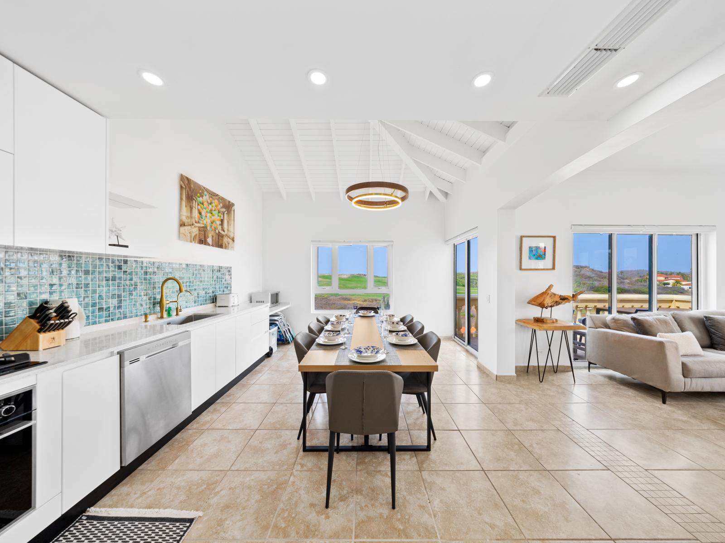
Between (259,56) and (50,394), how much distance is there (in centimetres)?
204

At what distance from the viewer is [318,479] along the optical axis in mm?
2002

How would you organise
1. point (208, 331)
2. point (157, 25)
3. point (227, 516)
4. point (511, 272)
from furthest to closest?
point (511, 272) > point (208, 331) > point (227, 516) > point (157, 25)

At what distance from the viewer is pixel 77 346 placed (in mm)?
1842

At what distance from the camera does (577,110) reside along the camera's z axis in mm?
2053

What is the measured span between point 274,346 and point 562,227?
195 inches

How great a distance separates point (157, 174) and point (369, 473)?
11.5 feet

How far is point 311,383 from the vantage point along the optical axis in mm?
2457

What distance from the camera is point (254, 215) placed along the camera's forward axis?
5.82 m

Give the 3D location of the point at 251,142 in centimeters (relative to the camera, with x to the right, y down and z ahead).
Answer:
(-189, -220, 505)

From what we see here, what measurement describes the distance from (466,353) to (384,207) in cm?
303

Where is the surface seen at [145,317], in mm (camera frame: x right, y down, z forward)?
(-2112, 447, 2893)

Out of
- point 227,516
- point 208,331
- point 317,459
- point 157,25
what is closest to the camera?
point 157,25

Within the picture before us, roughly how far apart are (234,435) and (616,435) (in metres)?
3.27

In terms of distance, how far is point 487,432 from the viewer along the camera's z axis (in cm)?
259

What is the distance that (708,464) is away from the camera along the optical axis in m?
2.16

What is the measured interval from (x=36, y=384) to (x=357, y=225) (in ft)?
17.2

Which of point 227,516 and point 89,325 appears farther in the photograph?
point 89,325

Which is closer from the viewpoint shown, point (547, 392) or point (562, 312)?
point (547, 392)

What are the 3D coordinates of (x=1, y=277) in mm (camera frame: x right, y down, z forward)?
(-2202, 35, 1815)

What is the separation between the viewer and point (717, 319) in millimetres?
3686

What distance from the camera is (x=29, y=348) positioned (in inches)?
67.9

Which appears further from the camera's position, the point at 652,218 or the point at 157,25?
the point at 652,218
